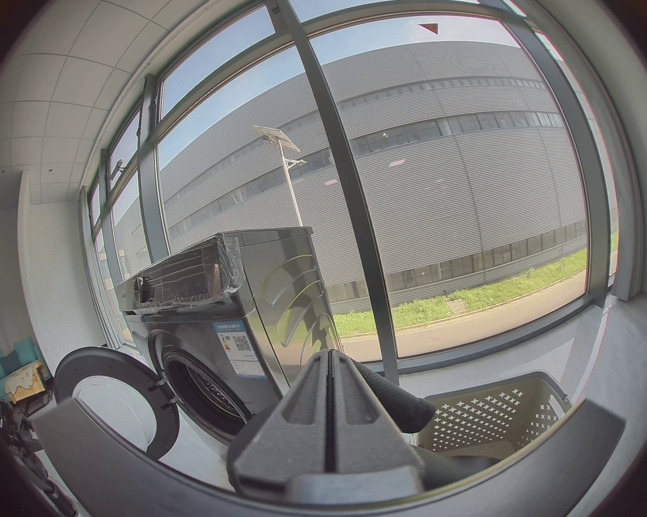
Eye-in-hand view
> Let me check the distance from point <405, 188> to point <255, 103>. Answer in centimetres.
Around 96.9 centimetres.
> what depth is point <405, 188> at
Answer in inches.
Around 28.4 inches.
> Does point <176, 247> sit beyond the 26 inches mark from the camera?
Yes.
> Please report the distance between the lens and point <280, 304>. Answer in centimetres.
Around 34.5 centimetres.
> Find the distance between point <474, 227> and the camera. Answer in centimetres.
Around 67.3 centimetres.
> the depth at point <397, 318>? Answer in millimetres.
Around 860 millimetres.
